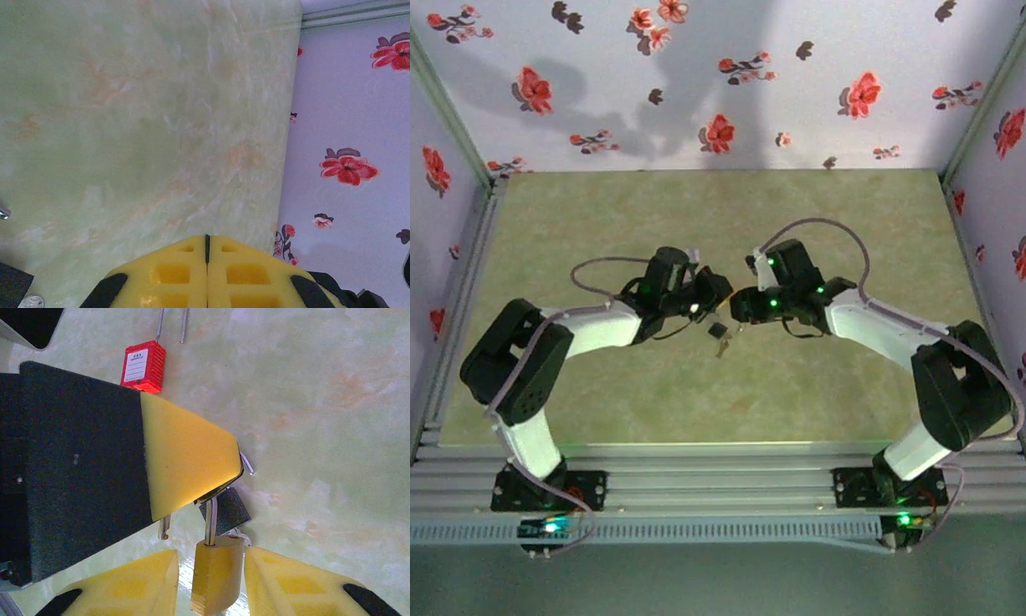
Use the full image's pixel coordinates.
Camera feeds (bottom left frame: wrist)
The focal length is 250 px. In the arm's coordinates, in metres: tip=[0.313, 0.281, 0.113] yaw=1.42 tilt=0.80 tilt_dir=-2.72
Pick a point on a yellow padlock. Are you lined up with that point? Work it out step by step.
Yellow padlock: pixel (218, 574)
Spot straight below the gripper: (211, 560)
Gap right in the image ≈ 0.004 m
Gap up in the image ≈ -0.004 m
Image right, in the arm's axes = (cos(yaw), sin(yaw)) = (cos(1.42), sin(1.42)) = (0.150, 0.989)
Image up, in the arm's axes = (-sin(yaw), cos(yaw)) = (-0.989, 0.150)
Move = gap right · image right + gap up · image up = 0.004 · (0.150, 0.989) + (-0.004) · (-0.989, 0.150) = (0.005, 0.003) m
New position = tip + move = (0.313, 0.281) + (0.005, 0.003) = (0.318, 0.284) m
Distance to move = √(0.005² + 0.003²) = 0.006 m
Lined up (within 0.02 m)? 0.006 < 0.02, so yes
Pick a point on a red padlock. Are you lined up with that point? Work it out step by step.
Red padlock: pixel (143, 367)
Spot straight below the gripper: (211, 560)
Gap right in the image ≈ -0.106 m
Gap up in the image ≈ 0.155 m
Image right, in the arm's axes = (cos(yaw), sin(yaw)) = (cos(1.42), sin(1.42)) = (0.150, 0.989)
Image up, in the arm's axes = (-sin(yaw), cos(yaw)) = (-0.989, 0.150)
Move = gap right · image right + gap up · image up = -0.106 · (0.150, 0.989) + 0.155 · (-0.989, 0.150) = (-0.169, -0.082) m
New position = tip + move = (0.313, 0.281) + (-0.169, -0.082) = (0.144, 0.199) m
Distance to move = √((-0.169)² + (-0.082)²) = 0.188 m
Lined up (within 0.02 m)? 0.188 ≥ 0.02, so no
